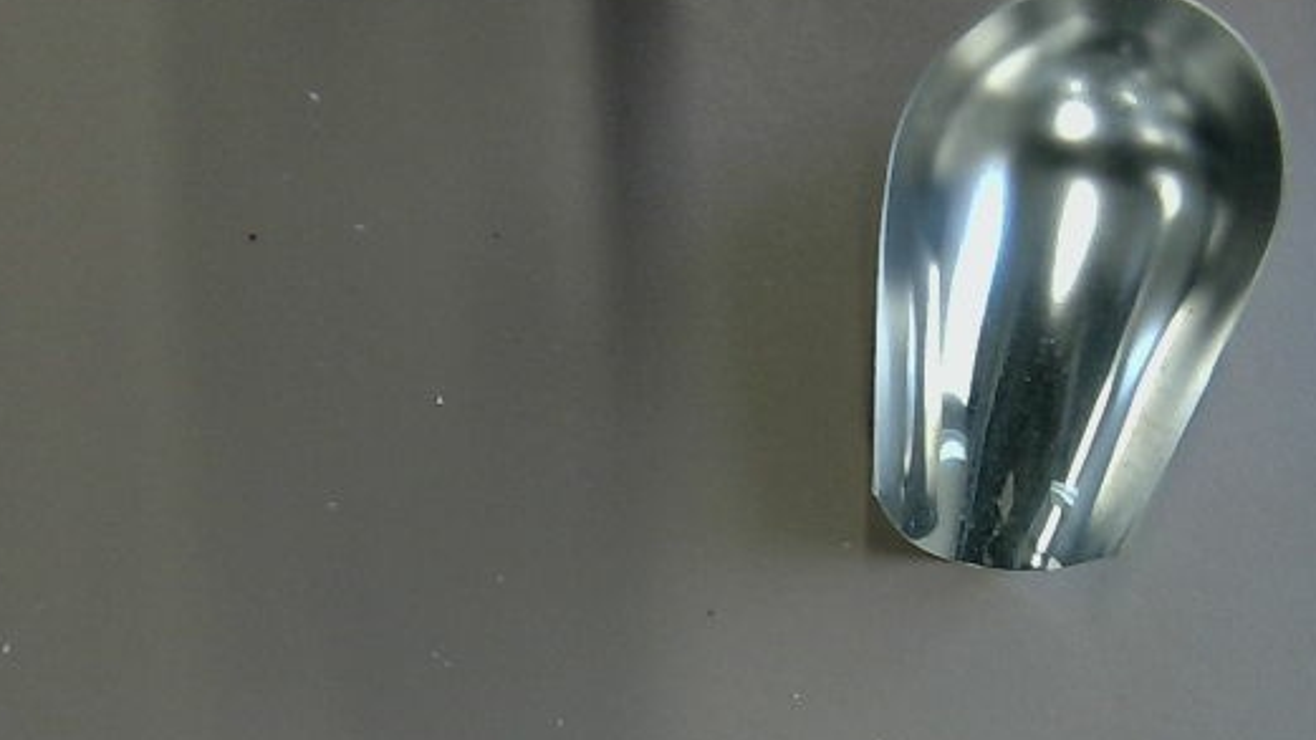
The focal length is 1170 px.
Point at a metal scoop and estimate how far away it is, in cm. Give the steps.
Pixel: (1084, 188)
Edges: (882, 236), (1254, 270)
Size in pixels = √((1254 - 882)² + (270 - 236)²) = 374 px
Real size ≈ 9.3 cm
Distance = focal length · real size / size in pixels = 1170 · 9.3 / 374 = 29.1 cm
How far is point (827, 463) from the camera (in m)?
0.327
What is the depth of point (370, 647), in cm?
33.1
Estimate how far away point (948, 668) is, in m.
0.327
